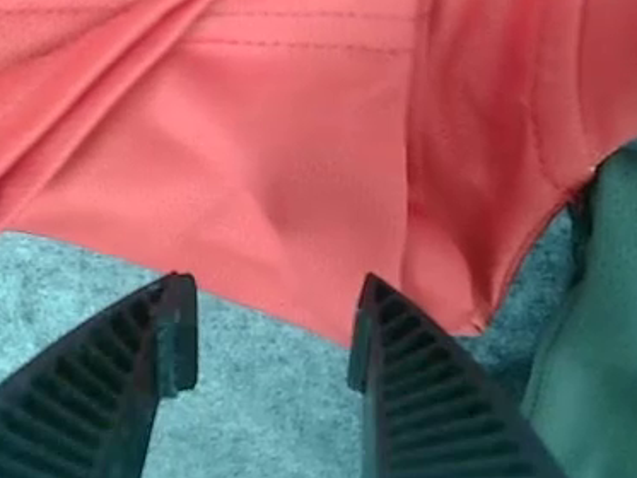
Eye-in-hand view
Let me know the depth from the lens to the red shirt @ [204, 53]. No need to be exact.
About 17 cm
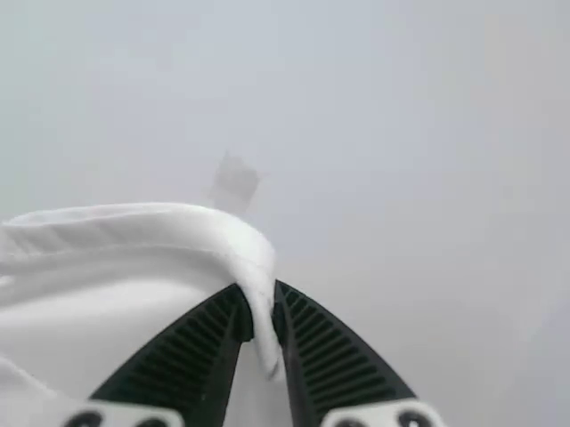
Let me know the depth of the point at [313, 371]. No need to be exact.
About 9 cm
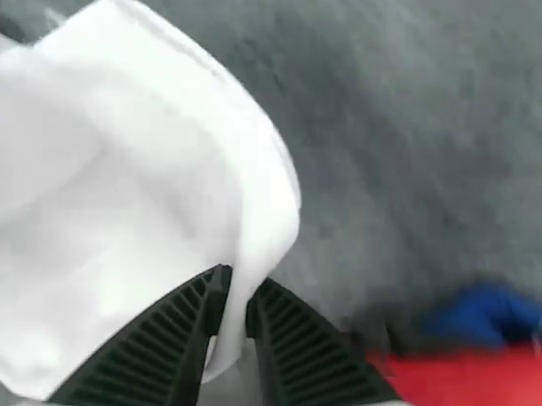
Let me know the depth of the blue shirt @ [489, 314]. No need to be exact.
About 25 cm
